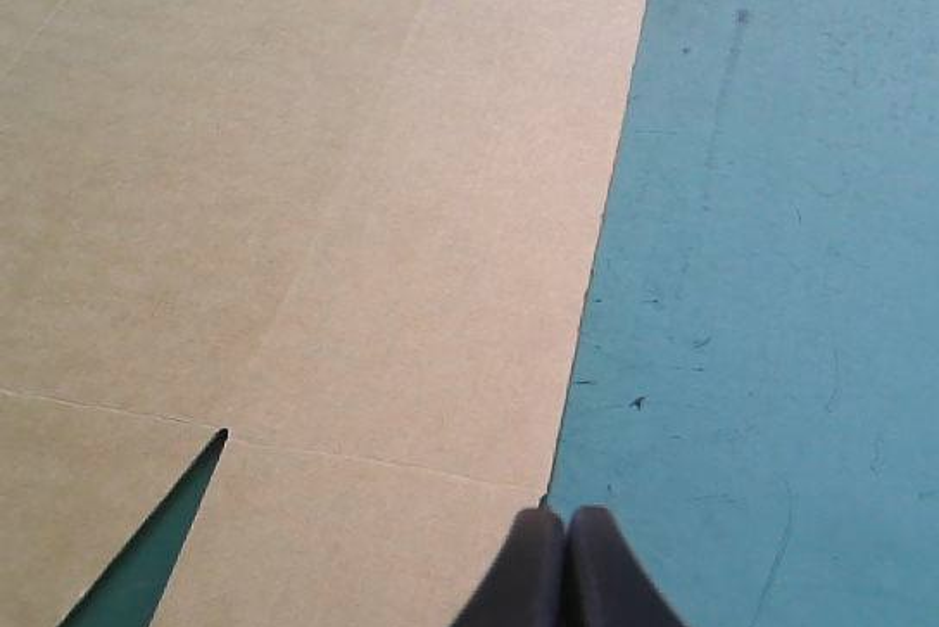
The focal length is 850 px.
approach-axis distance from the jaw tips to the lid @ x=346, y=230: 203 millimeters
the lid @ x=346, y=230 vertical misalignment, end effector frame: up: 2 millimeters
lateral move to align with the lid @ x=346, y=230: left: 77 millimeters
